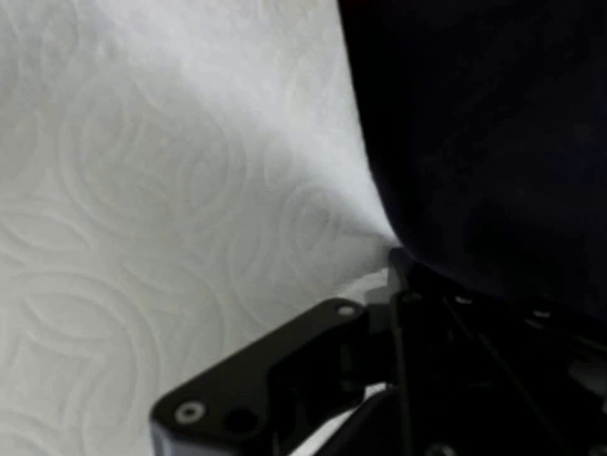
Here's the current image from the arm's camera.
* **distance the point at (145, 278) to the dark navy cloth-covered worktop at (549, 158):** 5.4 inches.
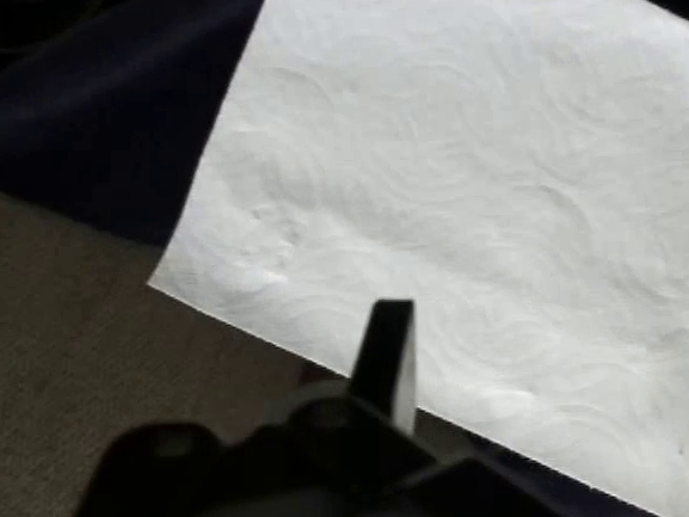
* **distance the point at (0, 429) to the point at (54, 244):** 3.0 inches.
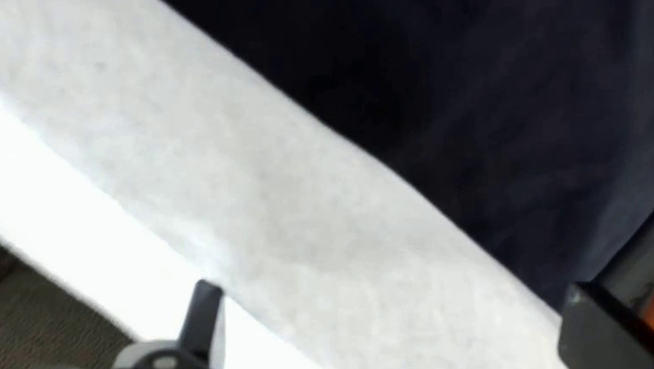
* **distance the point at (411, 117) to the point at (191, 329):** 5.3 inches.
